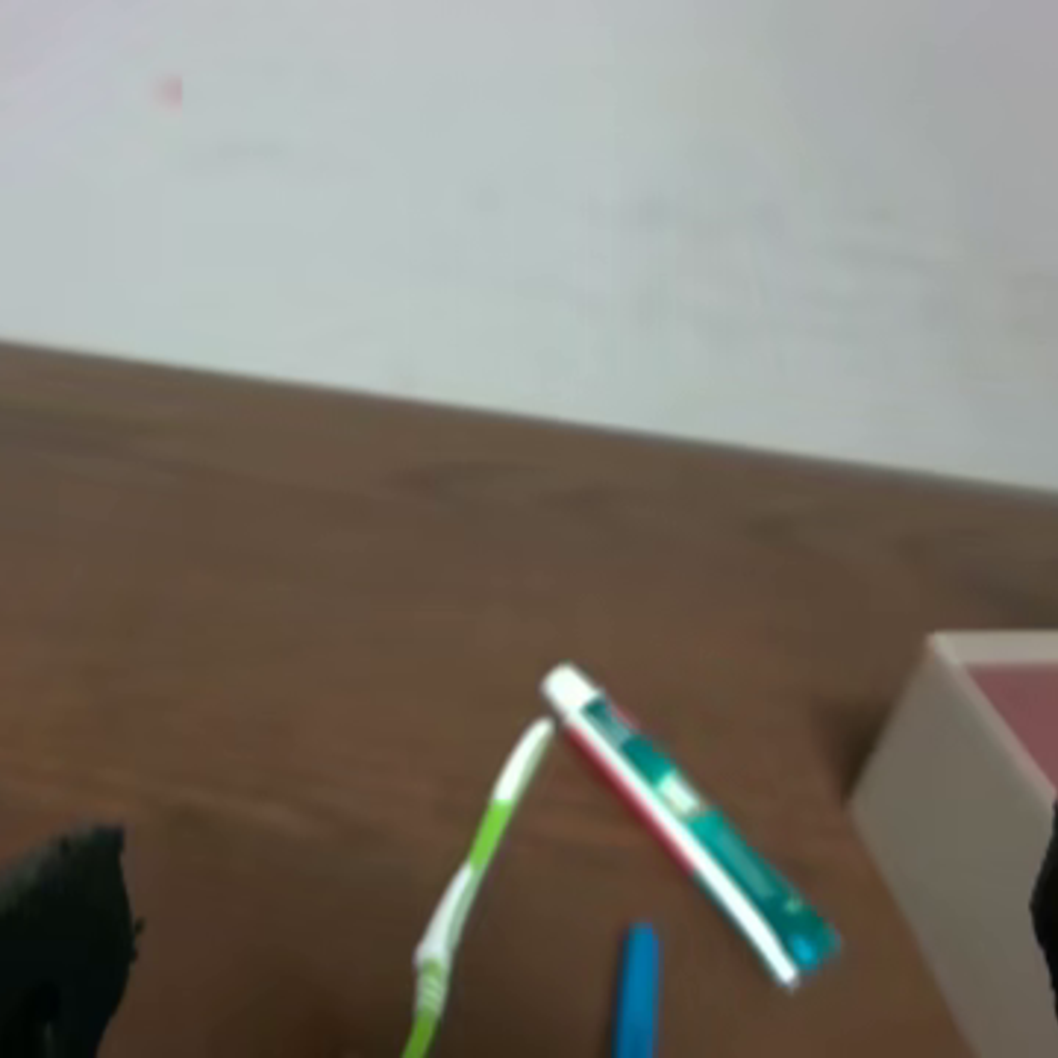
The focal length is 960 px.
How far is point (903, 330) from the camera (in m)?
0.608
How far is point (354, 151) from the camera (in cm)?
54.9
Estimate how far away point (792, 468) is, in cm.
63.5
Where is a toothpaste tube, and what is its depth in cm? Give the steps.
Pixel: (777, 921)
Edge pixels: (544, 684), (815, 966)
Span in the image = sqrt((815 - 544)**2 + (966 - 684)**2) = 391 px
True span ~ 14.3 cm
Depth = focal length * true span / span in the image = 960 * 14.3 / 391 = 35.1 cm
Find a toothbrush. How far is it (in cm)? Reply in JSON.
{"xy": [436, 944], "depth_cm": 29.7}
